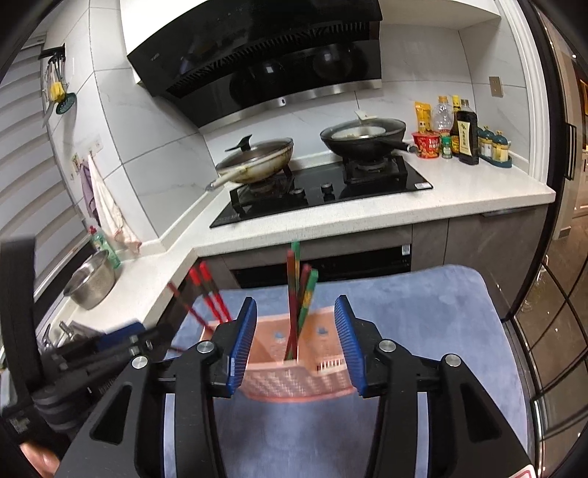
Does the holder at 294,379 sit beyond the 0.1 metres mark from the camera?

Yes

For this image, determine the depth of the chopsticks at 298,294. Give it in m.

0.227 metres, roughly.

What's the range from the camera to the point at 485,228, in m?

Maybe 0.526 metres.

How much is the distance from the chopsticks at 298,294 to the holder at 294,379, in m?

Roughly 0.108 metres in a straight line.

